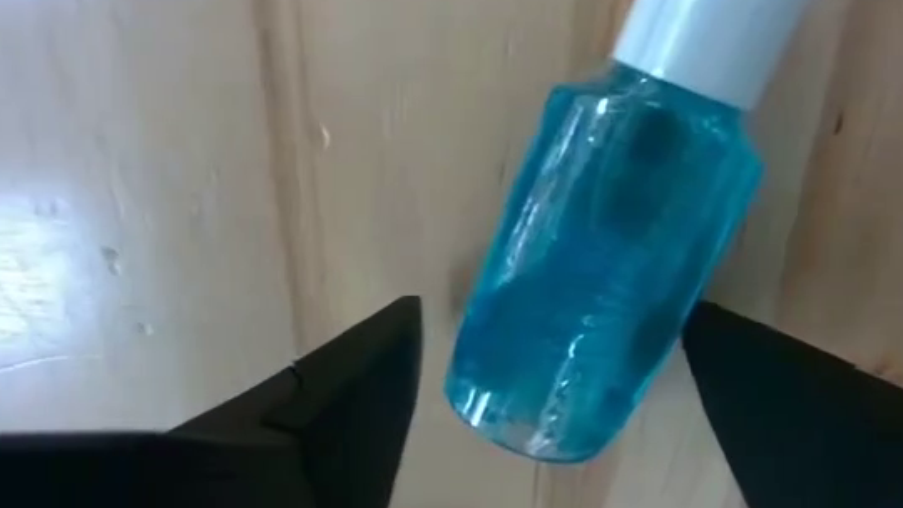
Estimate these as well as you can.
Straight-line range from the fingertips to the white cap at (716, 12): 63 mm.
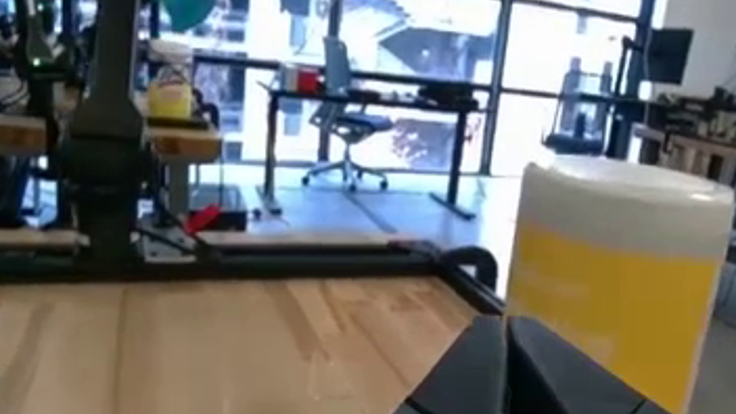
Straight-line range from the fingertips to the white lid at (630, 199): 212 mm.
